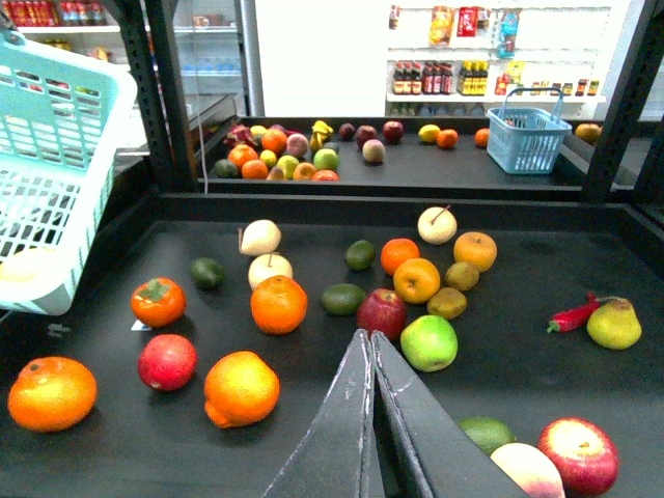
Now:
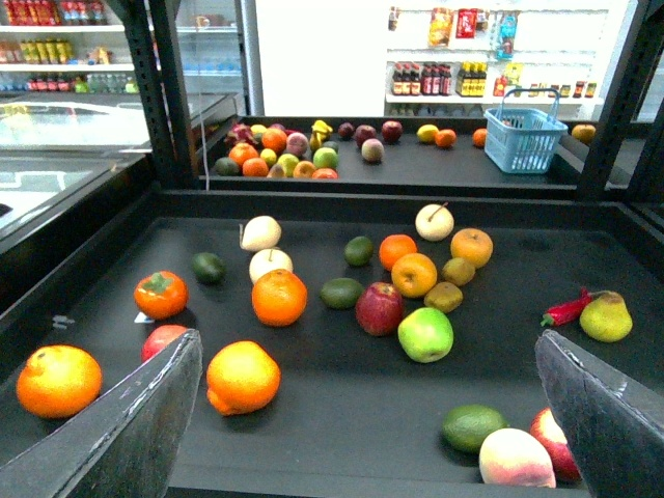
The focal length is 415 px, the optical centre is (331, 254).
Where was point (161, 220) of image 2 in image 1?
[159, 224]
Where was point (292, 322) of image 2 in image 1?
[291, 330]
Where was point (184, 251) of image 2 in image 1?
[182, 256]
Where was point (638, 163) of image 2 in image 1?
[644, 163]
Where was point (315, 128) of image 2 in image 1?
[316, 128]
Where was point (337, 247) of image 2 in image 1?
[338, 251]
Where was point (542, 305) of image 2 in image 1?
[548, 311]
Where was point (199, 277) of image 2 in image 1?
[198, 283]
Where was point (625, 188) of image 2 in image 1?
[631, 189]
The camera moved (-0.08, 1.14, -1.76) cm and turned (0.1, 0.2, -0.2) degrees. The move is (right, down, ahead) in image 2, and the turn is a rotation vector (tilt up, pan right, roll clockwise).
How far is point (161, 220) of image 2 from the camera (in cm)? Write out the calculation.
In image 1: (159, 224)
Lens distortion: small
With the camera's turn undone = (159, 224) rotated by (-0.1, -0.2, 0.2) degrees = (157, 224)
Disparity in x = 157 − 161 = -4 px, too small to triangulate
Depth by eye ≈ 107.0 cm
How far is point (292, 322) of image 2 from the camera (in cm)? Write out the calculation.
In image 1: (291, 330)
Lens distortion: small
With the camera's turn undone = (291, 330) rotated by (-0.1, -0.2, 0.2) degrees = (289, 331)
Disparity in y = 331 − 322 = 9 px, too small to triangulate
Depth by eye ≈ 71.2 cm
